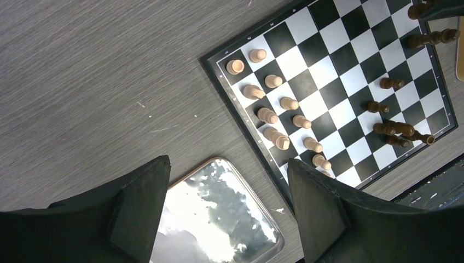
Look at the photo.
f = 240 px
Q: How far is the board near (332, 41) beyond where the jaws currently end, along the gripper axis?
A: 0.19 m
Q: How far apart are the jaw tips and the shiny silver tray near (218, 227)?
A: 0.23 m
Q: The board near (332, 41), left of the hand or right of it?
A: right
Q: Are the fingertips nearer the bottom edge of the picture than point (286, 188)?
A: no
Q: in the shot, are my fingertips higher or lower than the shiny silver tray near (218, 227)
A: higher
